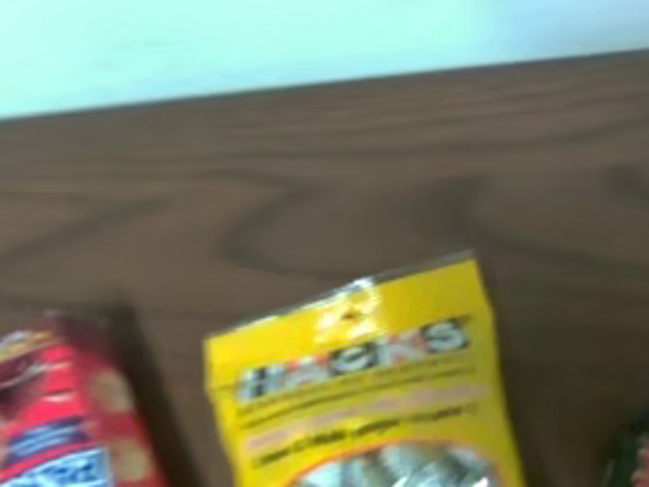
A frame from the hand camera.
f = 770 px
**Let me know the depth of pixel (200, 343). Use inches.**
approximately 12.8 inches

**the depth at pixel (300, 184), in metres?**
approximately 0.362 metres

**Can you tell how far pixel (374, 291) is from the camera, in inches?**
approximately 12.5 inches

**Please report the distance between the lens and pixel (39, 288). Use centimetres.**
approximately 35.8 centimetres

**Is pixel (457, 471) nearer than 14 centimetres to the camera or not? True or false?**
false

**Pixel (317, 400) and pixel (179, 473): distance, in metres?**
approximately 0.066 metres

